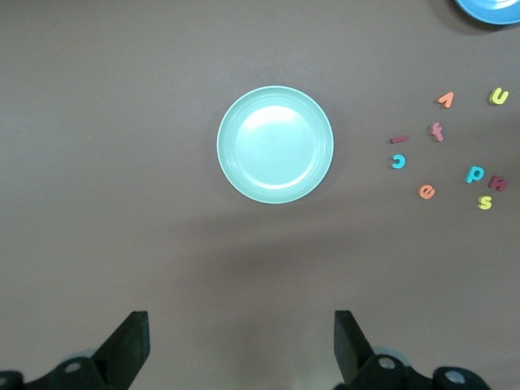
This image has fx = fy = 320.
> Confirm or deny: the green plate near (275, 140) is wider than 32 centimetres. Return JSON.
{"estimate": false}
